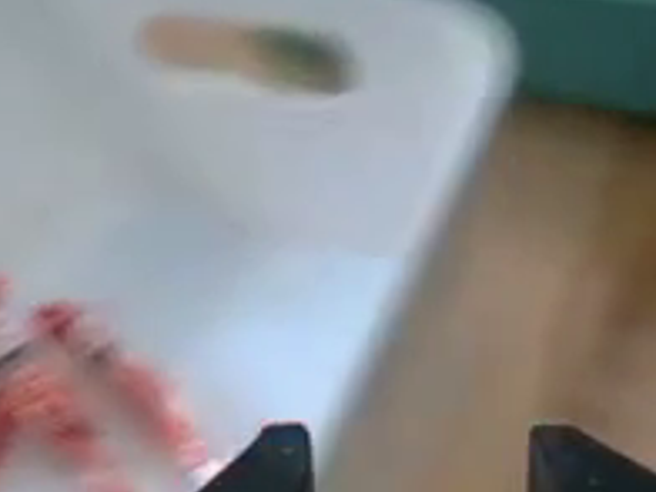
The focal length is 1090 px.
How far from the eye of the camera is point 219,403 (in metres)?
0.251

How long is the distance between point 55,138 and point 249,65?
0.054 metres

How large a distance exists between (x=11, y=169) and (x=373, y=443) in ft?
0.448

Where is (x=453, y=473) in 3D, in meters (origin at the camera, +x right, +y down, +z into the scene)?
(0.027, 0.050, 0.236)

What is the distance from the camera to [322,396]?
249 mm

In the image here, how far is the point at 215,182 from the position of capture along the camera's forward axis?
0.888 feet

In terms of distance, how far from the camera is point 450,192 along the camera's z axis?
18.2 cm

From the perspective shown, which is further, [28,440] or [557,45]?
[557,45]

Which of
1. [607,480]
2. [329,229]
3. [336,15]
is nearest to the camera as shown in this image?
[607,480]

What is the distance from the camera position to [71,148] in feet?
0.899

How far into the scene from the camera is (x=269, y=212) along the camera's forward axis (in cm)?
27.0

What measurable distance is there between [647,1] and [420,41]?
0.230 ft

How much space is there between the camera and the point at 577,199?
28.5 cm

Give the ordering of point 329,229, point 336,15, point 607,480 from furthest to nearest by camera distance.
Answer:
point 329,229 > point 336,15 > point 607,480

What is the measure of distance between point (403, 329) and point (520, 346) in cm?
8.9

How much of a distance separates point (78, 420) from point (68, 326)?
3.0 cm

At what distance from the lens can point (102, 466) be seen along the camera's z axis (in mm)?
232

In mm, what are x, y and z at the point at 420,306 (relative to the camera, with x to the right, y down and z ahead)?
(15, 10, 182)

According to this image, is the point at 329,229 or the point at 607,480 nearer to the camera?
the point at 607,480

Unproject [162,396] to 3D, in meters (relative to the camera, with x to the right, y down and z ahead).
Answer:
(-0.038, 0.034, 0.246)

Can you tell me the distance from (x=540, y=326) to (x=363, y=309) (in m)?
0.043

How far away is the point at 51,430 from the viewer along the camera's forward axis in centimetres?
23.6

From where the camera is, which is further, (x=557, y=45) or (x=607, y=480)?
(x=557, y=45)
